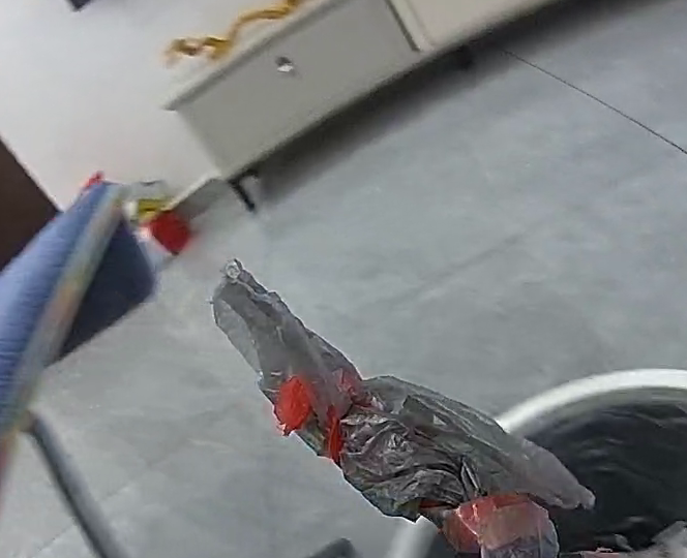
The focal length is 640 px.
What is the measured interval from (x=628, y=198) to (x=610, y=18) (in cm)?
97.3

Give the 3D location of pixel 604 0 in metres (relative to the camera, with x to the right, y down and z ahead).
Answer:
(0.725, -0.894, 1.721)

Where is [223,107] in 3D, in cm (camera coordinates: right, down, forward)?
(-33.6, -46.3, 166.7)

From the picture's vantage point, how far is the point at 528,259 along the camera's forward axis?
2.950 feet

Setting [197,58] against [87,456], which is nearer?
[87,456]

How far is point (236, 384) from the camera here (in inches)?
44.59

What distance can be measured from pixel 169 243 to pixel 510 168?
1.16m

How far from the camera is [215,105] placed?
5.448 ft

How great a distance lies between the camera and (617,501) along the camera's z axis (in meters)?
0.35

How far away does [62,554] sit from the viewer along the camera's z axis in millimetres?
1122

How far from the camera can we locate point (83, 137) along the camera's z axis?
1958mm

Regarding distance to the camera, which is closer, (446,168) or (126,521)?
(126,521)

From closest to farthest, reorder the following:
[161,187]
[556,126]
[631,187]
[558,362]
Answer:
[558,362] < [631,187] < [556,126] < [161,187]

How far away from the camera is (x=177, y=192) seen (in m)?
2.08

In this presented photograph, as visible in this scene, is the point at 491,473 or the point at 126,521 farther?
the point at 126,521

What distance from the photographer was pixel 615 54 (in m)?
1.35

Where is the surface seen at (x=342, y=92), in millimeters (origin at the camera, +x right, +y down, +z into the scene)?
(-22, -505, 1689)

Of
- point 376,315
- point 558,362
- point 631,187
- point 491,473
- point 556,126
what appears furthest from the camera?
point 556,126

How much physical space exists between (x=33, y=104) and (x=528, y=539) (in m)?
2.18

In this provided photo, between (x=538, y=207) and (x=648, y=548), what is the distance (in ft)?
2.36

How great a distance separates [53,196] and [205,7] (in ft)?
2.61

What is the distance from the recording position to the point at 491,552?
3.79 inches

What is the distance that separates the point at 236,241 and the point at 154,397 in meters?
0.53
